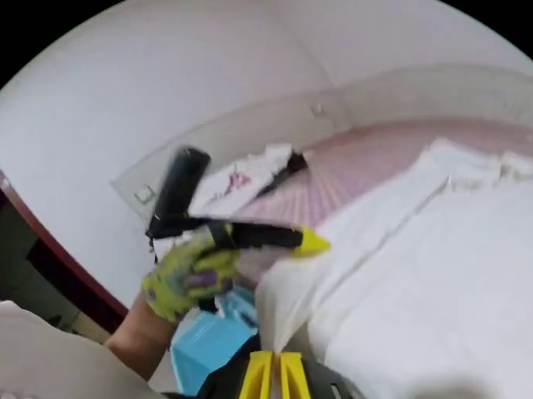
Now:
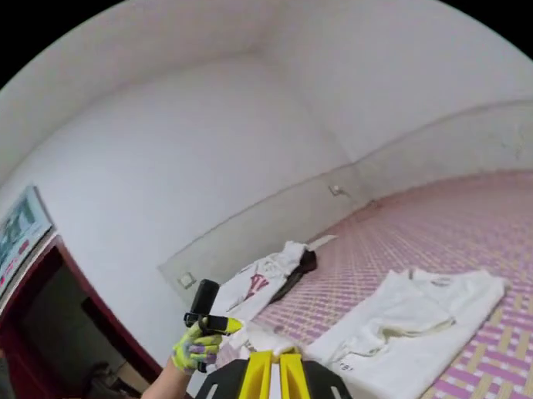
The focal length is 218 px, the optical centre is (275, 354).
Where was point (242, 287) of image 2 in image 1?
[219, 184]
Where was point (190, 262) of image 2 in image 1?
[150, 173]
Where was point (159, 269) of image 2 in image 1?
[112, 184]
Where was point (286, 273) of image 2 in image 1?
[273, 170]
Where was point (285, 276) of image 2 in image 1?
[272, 174]
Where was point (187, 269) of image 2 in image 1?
[145, 181]
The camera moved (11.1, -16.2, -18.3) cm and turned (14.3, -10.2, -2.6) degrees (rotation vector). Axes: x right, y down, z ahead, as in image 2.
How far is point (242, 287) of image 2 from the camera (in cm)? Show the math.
Same point in image 1: (219, 184)
Lens distortion: too large to triangulate
Depth ≈ 115.5 cm
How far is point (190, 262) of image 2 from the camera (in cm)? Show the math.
Same point in image 1: (150, 173)
Lens distortion: too large to triangulate
Depth ≈ 151.3 cm
